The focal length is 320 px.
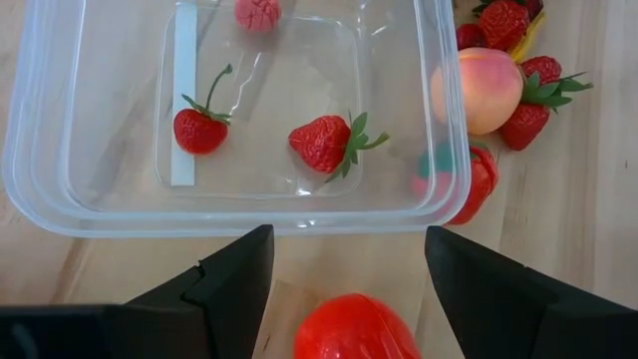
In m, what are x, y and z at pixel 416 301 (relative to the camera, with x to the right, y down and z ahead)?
(0.056, 0.071, 0.191)

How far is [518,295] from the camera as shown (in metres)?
0.06

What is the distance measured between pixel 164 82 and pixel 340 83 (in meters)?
0.11

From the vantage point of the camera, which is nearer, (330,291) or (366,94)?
(330,291)

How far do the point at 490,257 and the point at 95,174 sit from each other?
0.19 meters

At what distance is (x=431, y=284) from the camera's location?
7.69 inches

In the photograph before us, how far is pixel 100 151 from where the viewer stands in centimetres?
17.1

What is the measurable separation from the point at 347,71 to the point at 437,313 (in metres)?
0.16

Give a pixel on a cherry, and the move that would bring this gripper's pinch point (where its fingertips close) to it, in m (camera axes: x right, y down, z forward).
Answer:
(200, 131), offset (-0.073, -0.046, 0.058)

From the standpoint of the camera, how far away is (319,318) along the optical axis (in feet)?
0.48

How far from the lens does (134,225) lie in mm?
107

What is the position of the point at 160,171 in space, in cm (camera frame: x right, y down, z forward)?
(-8.8, -0.6, 17.6)

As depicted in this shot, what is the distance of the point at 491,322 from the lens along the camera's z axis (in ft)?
0.24

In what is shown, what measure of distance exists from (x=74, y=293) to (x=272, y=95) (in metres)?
0.15

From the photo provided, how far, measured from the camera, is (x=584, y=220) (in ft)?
0.75

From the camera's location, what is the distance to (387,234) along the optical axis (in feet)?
0.64

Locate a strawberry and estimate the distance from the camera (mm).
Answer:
[324,142], 172 mm

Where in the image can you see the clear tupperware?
(60,189)

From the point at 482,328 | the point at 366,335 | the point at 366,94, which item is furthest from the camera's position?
the point at 366,94

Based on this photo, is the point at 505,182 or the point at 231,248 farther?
the point at 505,182

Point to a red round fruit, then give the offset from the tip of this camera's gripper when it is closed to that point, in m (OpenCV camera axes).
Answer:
[349, 329], offset (0.002, 0.044, 0.029)
